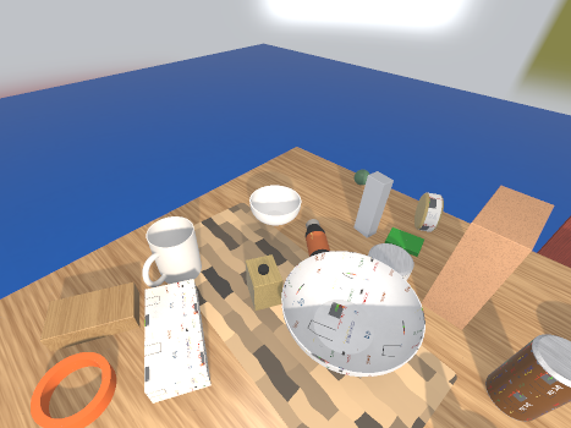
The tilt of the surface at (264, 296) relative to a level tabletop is 90 deg.
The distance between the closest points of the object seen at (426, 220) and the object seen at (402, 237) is 1.9 centimeters.
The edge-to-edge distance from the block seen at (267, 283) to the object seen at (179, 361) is 9.2 centimeters.
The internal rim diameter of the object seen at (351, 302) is 21.1 centimeters.
